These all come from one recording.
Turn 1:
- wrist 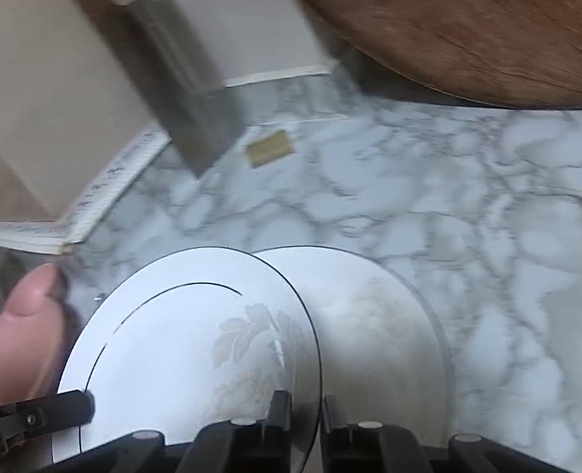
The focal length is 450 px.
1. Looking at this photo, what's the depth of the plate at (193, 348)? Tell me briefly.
Roughly 18.9 centimeters from the viewpoint.
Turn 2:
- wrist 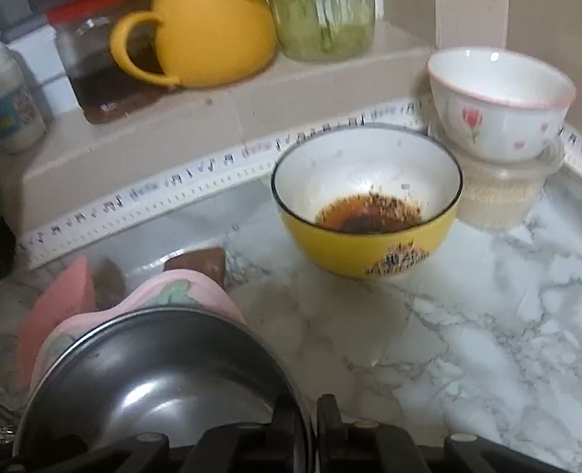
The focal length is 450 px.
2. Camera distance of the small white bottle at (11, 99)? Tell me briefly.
30.1 centimeters from the camera.
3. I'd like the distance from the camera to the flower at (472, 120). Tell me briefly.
Its depth is about 27.9 centimeters.
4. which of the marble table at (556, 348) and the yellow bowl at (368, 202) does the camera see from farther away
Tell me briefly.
The yellow bowl is the more distant one.
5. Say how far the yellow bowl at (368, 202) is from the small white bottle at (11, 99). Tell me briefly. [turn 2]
Around 30.4 centimeters.
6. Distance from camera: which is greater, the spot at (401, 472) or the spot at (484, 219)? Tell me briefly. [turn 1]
the spot at (484, 219)
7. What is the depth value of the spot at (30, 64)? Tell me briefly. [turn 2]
That's 32.7 centimeters.
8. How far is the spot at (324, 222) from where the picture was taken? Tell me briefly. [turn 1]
It's about 33.7 centimeters away.
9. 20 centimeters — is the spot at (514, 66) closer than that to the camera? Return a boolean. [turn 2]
False
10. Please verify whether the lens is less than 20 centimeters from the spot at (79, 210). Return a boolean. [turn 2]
False
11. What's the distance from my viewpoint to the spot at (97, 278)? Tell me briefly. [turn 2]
It's roughly 35.2 centimeters from the lens.
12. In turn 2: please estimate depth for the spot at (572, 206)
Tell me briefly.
33.0 centimeters, roughly.
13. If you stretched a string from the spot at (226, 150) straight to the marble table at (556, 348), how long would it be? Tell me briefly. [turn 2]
About 28.3 centimeters.
